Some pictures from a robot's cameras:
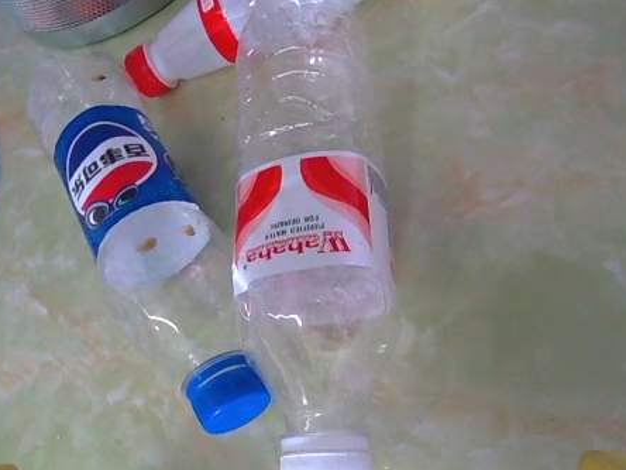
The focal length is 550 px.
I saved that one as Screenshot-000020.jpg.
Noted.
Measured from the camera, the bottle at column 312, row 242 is 196mm away.
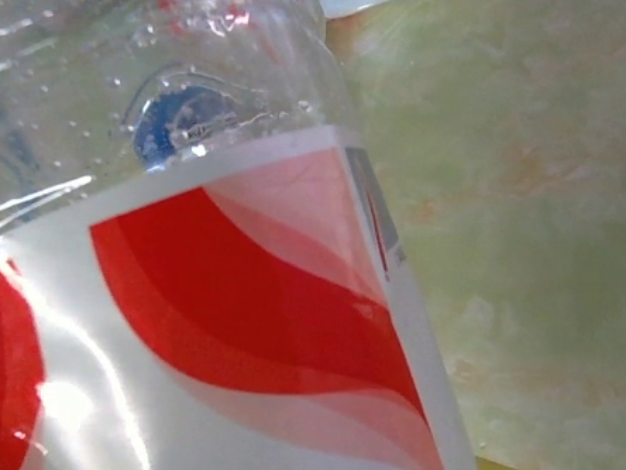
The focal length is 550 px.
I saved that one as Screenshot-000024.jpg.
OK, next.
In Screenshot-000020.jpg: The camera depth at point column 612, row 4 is 271mm.
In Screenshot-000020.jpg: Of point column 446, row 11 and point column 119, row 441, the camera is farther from point column 446, row 11.
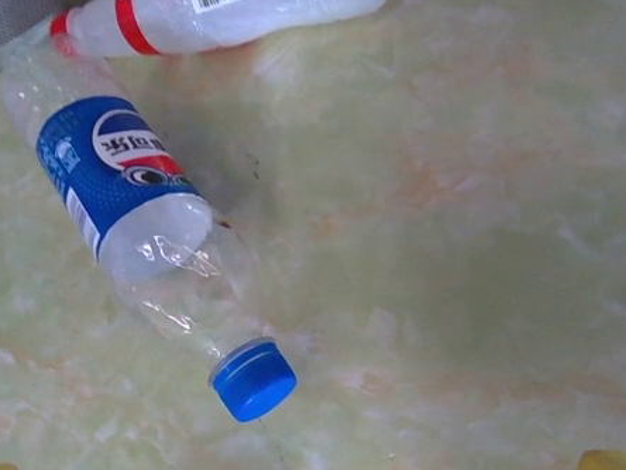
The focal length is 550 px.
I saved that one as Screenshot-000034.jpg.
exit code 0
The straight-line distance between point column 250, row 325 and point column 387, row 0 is 198mm.
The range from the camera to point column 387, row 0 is 310mm.
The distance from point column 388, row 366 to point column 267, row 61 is 184mm.
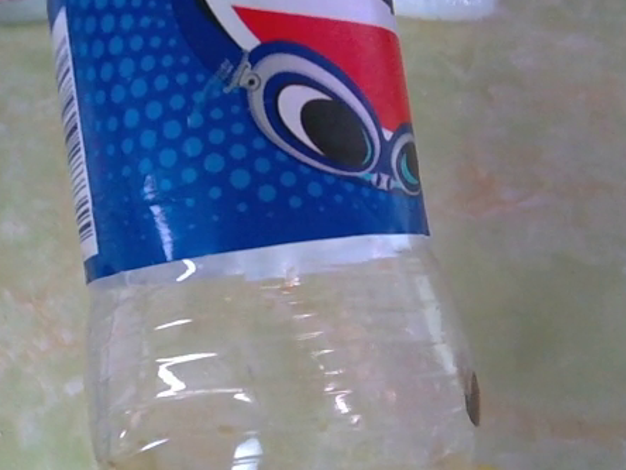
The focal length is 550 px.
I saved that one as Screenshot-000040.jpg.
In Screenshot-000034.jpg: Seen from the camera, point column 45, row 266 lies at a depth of 308mm.
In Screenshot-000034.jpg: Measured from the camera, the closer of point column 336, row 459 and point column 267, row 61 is point column 336, row 459.
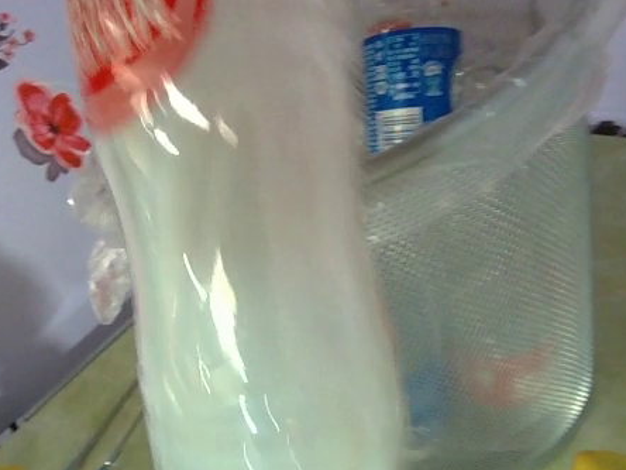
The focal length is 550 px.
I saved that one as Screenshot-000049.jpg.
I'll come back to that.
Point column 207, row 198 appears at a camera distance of 99mm.
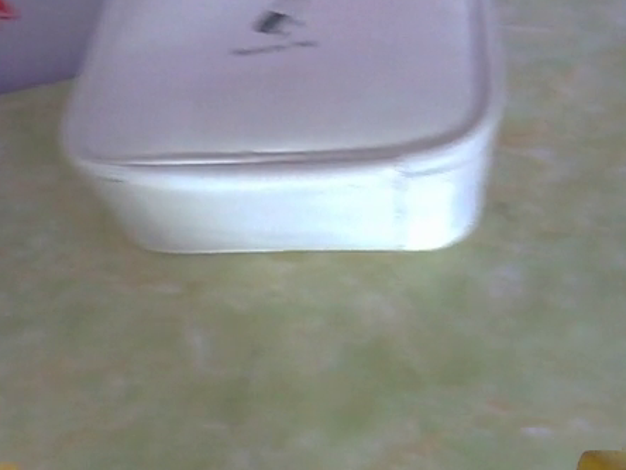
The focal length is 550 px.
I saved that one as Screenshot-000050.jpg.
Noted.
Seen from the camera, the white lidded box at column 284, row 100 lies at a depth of 315mm.
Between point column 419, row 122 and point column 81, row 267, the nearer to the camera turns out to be point column 419, row 122.
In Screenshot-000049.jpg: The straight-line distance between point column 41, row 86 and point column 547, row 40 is 593mm.
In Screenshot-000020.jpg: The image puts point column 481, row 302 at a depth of 231mm.
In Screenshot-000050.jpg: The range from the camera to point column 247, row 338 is 342mm.
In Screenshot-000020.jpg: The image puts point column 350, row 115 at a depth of 229mm.
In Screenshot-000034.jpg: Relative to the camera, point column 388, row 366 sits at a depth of 238mm.
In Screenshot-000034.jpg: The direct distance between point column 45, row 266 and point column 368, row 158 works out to 192mm.
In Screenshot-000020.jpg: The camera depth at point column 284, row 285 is 195mm.
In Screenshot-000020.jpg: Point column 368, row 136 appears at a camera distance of 233mm.
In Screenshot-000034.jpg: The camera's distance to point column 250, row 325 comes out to 221mm.
